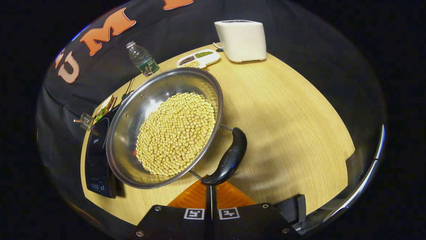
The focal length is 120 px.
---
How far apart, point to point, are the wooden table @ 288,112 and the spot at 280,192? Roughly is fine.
6 inches
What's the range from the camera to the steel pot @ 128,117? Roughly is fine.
9 inches
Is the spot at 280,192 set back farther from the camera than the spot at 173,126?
nope
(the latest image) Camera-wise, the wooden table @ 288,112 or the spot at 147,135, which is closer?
the wooden table @ 288,112
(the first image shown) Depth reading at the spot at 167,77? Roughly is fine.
10 inches
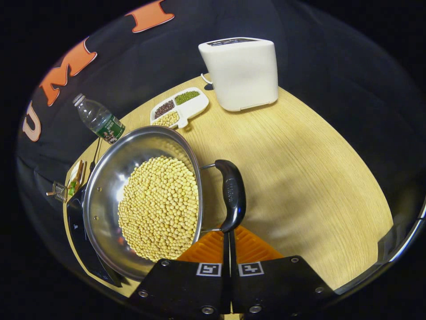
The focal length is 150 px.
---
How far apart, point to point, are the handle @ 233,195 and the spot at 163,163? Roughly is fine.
6 inches
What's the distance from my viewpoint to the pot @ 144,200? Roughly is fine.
8 inches
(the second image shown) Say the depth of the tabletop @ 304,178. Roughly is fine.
6 inches
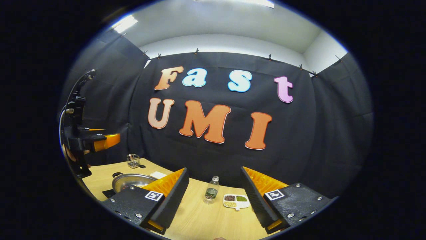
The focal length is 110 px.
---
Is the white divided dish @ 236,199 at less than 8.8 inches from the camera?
nope
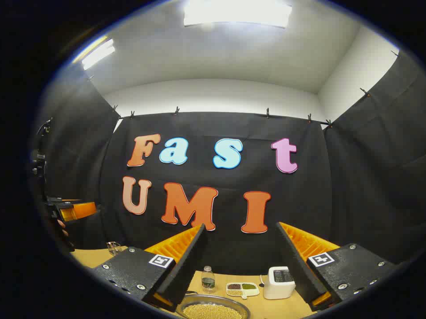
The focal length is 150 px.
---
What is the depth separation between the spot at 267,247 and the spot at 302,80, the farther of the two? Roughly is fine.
44 inches
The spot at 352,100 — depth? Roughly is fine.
38 inches
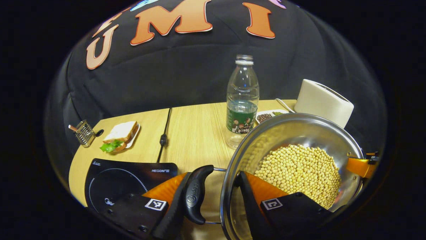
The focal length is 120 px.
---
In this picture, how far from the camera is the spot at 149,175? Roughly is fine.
6 inches
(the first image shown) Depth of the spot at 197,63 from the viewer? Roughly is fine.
14 inches
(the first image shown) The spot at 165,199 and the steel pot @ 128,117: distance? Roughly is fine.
9 inches
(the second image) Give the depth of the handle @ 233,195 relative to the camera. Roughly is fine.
4 inches
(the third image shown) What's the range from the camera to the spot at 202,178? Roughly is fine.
30 inches
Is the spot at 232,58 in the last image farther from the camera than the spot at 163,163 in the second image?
yep
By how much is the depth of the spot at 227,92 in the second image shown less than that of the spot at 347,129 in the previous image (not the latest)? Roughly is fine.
15 inches
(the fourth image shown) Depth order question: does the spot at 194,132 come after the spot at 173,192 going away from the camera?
yep
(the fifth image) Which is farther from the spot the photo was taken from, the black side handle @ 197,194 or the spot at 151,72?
the spot at 151,72
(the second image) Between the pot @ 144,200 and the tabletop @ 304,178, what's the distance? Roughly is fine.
10 inches
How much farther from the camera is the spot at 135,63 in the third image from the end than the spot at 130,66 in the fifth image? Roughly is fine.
17 inches
